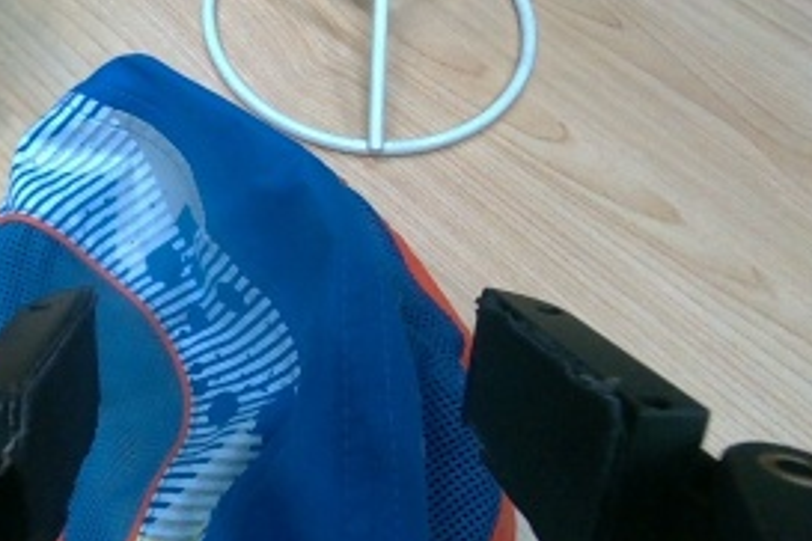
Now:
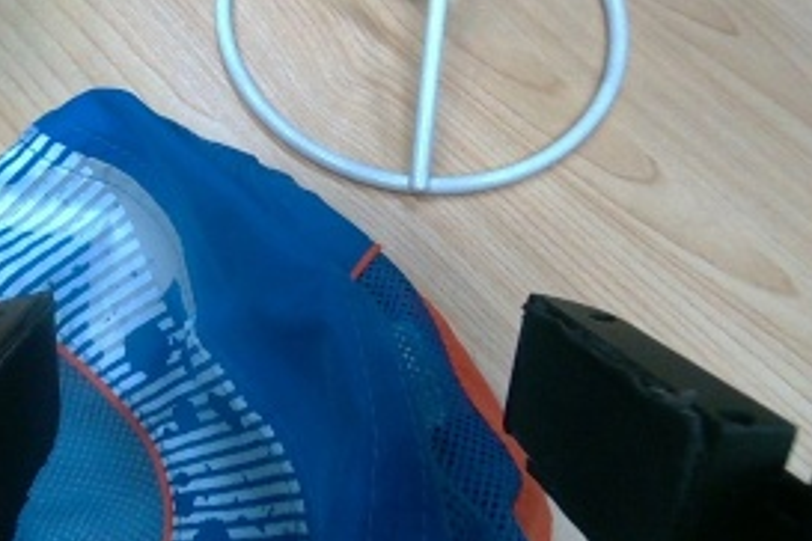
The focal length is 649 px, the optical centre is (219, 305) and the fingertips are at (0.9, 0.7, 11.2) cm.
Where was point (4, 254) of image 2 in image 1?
[49, 188]
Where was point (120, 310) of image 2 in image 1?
[142, 235]
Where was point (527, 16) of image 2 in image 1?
[455, 17]
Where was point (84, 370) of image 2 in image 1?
[115, 282]
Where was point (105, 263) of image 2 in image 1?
[129, 196]
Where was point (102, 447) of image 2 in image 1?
[128, 345]
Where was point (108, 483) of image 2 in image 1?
[135, 375]
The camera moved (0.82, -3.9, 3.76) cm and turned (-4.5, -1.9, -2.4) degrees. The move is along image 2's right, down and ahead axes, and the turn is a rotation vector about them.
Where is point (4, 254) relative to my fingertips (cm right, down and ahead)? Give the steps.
In image 1: (49, 188)
Lens distortion: small
With the camera's turn undone = (49, 188) rotated by (4.5, 1.9, 2.4) degrees = (75, 129)
Parallax in y = 129 - 254 = -125 px
Pixels from centre = 129 - 305 = -176 px
Depth = (focal length × move down - pixels from centre × move ahead) / parallax = (649 × (-3.9) - (-176) × 3.76) / (-125) = (-2531.1 - (-661.76)) / (-125) = -1869.34 / (-125) = 15.0 cm
Right of the camera = (x - centre x) × depth / focal length = (4 - 219) × 15.0 / 649 = -5.0 cm
Down from the camera = (y - centre y) × depth / focal length = (254 - 305) × 15.0 / 649 = -1.2 cm
Offset = (right, down, depth) - fingertips = (-5.0, -1.2, 15.0) - (0.9, 0.7, 11.2) = (-5.9, -1.9, 3.8) cm
Between the fingers? no
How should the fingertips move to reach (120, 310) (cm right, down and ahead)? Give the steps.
In image 1: (142, 235)
Lens distortion: small
With the camera's turn undone = (142, 235) rotated by (4.5, 1.9, 2.4) degrees = (167, 180)
Parallax in y = 180 - 310 = -130 px
Pixels from centre = 180 - 305 = -125 px
Depth = (focal length × move down - pixels from centre × move ahead) / parallax = (649 × (-3.9) - (-125) × 3.76) / (-130) = (-2531.1 - (-470)) / (-130) = -2061.1 / (-130) = 15.9 cm
Right of the camera = (x - centre x) × depth / focal length = (120 - 219) × 15.9 / 649 = -2.4 cm
Down from the camera = (y - centre y) × depth / focal length = (310 - 305) × 15.9 / 649 = 0.1 cm
Offset = (right, down, depth) - fingertips = (-2.4, 0.1, 15.9) - (0.9, 0.7, 11.2) = (-3.3, -0.6, 4.7) cm
Between the fingers? no
